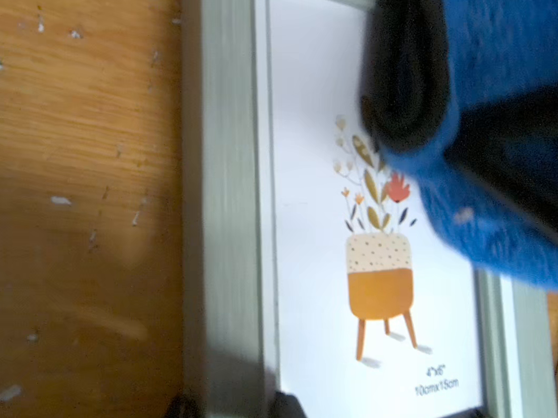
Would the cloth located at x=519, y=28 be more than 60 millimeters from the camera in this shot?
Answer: yes
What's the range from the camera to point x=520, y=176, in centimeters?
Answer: 11.4 centimeters
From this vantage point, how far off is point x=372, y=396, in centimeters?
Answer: 12.2 centimeters
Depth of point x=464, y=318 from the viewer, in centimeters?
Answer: 14.8 centimeters
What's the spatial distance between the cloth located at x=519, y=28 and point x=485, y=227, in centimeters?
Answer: 5.7 centimeters
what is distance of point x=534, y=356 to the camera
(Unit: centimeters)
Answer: 15.8 centimeters
